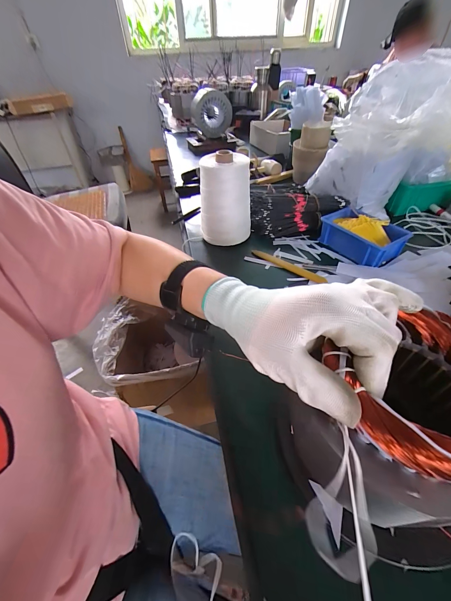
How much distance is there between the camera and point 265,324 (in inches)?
7.51

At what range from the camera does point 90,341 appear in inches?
53.86

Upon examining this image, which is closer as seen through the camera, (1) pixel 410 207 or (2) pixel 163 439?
(2) pixel 163 439

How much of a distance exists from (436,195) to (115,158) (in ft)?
8.564

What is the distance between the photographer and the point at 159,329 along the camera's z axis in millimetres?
1156

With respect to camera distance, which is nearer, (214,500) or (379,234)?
(214,500)

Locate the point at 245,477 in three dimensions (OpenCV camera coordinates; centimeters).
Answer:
(2.0, 17.6, 25.3)

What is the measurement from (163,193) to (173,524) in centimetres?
259.4

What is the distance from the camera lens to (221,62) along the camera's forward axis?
140.3 cm

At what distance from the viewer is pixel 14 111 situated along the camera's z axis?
179.5cm

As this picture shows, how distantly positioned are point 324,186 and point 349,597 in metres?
0.679

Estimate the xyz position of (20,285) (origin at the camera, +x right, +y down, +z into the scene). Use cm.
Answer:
(-17.3, -1.3, 21.4)

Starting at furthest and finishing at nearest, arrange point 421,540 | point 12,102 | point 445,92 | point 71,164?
point 71,164 → point 12,102 → point 445,92 → point 421,540

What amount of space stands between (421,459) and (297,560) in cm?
14.6

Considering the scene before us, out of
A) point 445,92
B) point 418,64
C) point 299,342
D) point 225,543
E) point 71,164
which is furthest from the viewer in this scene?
point 71,164

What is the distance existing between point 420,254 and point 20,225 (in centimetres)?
64.4

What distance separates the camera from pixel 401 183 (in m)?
0.588

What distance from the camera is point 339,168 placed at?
0.557 m

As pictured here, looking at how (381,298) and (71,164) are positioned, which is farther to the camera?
(71,164)

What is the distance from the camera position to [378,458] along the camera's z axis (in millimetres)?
166

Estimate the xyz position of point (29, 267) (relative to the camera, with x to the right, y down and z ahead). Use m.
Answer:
(-0.168, -0.029, 0.218)

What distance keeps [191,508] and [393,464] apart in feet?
1.151

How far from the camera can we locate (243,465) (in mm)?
260
